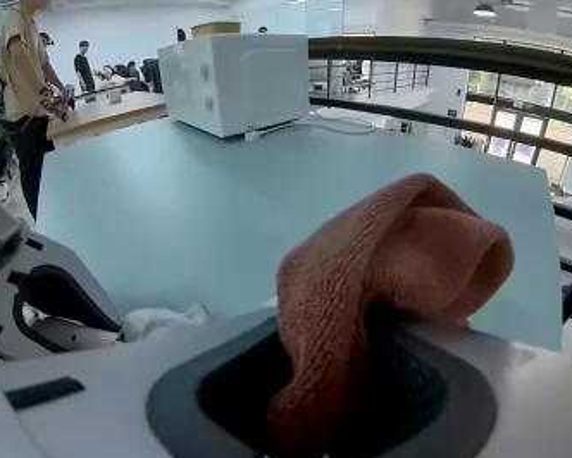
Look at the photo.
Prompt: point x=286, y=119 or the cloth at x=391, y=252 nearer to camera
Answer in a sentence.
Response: Comparing how far point x=286, y=119 and the cloth at x=391, y=252 are from the camera, the nearer is the cloth at x=391, y=252.

